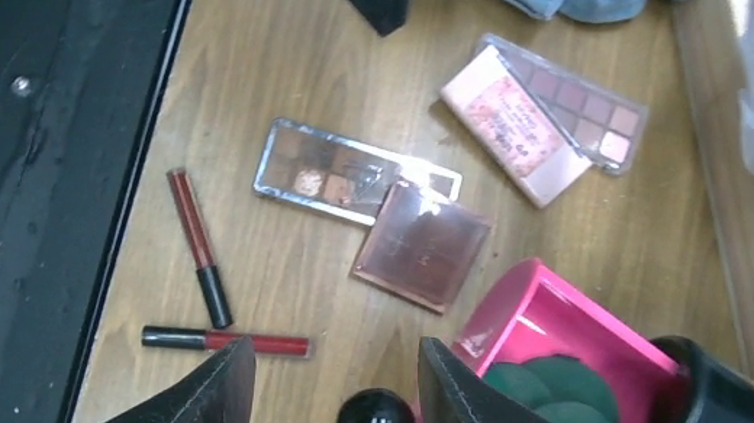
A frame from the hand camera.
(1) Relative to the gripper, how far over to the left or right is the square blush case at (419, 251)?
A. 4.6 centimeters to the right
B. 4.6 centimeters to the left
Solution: A.
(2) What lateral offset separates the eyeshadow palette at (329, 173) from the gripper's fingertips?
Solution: 1.0 centimeters to the left
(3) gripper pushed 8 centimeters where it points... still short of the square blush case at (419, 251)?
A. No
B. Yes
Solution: B.
